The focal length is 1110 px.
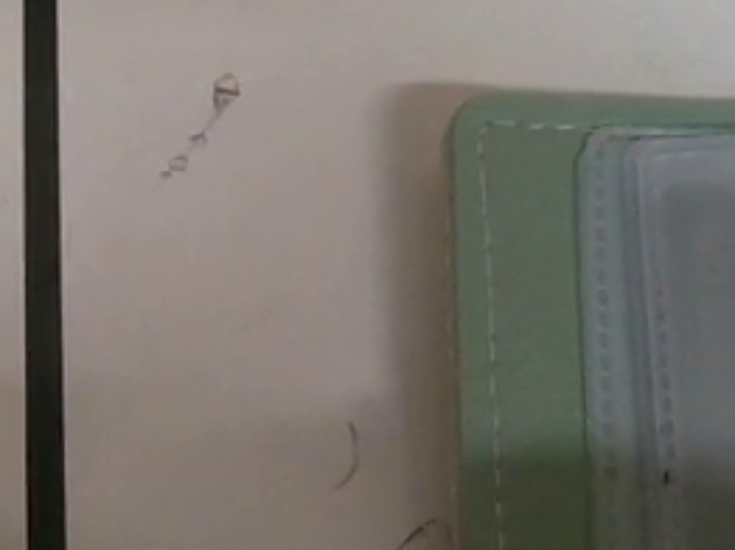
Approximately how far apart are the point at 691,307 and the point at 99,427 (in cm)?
5.9

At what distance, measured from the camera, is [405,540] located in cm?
10.9

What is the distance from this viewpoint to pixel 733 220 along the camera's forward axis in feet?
0.375

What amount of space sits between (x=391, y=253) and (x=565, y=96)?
0.087 feet

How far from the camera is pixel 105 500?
0.353 feet

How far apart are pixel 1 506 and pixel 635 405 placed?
0.062m

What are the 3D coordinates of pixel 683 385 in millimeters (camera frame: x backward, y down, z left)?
(-110, 11, -30)

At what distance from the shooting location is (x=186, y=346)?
0.113 meters

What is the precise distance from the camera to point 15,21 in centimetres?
12.1

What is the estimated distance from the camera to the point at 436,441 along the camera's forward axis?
0.112 m

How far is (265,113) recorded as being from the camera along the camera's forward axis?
0.121m

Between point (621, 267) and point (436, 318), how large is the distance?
0.019m

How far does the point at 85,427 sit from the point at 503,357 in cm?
4.2

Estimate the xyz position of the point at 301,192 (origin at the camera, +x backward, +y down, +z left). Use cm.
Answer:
(-11.9, -0.9, 0.7)

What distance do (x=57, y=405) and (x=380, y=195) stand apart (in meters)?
0.040

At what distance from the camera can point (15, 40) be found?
0.121 metres

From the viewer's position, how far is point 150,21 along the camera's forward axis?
0.123 meters

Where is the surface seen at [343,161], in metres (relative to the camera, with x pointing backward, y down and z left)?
(-0.120, -0.012, 0.003)
